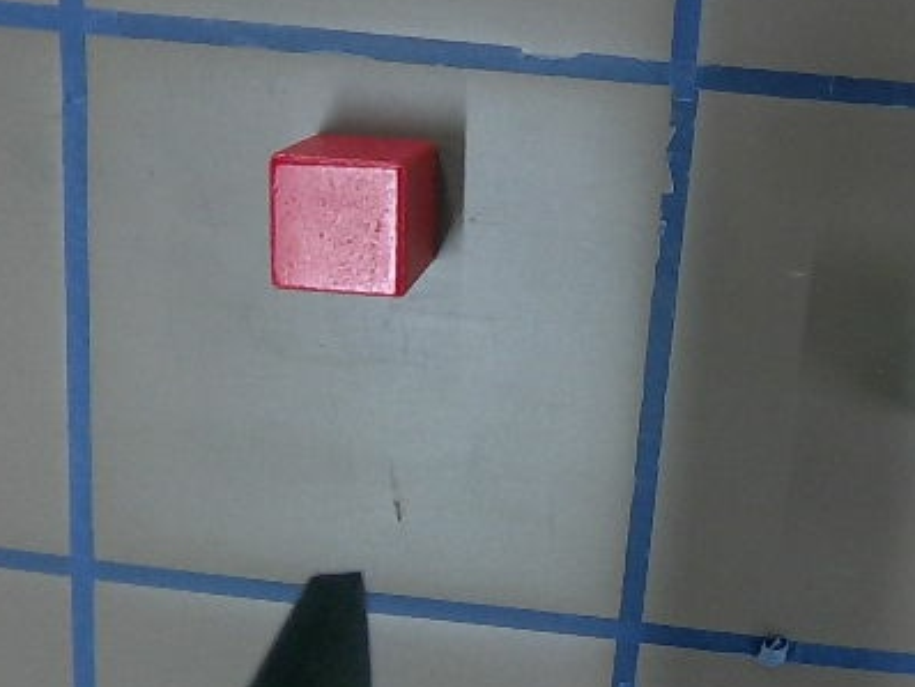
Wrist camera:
The gripper is lined up with the red block once it moves 9.9 centimetres left and 3.7 centimetres up.
The along-axis distance from the fingertips to the red block works out to 21.0 centimetres.
